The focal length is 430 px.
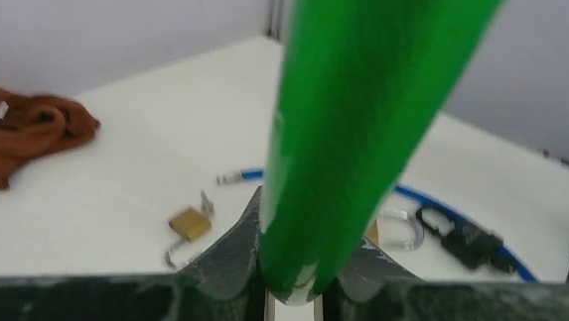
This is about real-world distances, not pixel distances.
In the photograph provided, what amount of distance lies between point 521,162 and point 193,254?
52.6 cm

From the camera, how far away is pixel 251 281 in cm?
7.4

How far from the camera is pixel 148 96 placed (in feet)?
2.293

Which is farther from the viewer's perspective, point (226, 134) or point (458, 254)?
point (226, 134)

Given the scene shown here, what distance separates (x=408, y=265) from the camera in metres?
0.473

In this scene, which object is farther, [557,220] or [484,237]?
[557,220]

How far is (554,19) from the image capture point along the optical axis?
662mm

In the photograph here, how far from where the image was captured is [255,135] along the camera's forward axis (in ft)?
2.116

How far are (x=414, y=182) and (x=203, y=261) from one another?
542mm

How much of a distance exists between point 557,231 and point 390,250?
0.788 ft

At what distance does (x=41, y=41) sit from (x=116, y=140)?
0.647 feet

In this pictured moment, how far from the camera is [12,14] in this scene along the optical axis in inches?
23.11

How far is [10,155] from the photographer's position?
0.506m

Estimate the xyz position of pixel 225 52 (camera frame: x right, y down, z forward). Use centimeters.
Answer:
(-11.9, -22.3, 87.5)

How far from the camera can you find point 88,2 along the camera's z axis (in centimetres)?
66.2

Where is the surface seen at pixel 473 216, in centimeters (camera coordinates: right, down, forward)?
(24.5, 7.3, 54.9)

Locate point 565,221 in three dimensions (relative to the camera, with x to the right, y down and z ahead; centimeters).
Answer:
(37.8, 8.2, 56.0)

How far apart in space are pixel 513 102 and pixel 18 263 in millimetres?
783

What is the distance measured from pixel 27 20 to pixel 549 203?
0.779 meters

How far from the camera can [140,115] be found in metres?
0.654

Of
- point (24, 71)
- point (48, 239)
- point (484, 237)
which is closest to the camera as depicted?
point (48, 239)

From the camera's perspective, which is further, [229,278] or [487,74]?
[487,74]

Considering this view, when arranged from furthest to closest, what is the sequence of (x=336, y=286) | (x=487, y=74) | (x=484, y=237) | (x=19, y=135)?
(x=487, y=74) > (x=19, y=135) > (x=484, y=237) > (x=336, y=286)
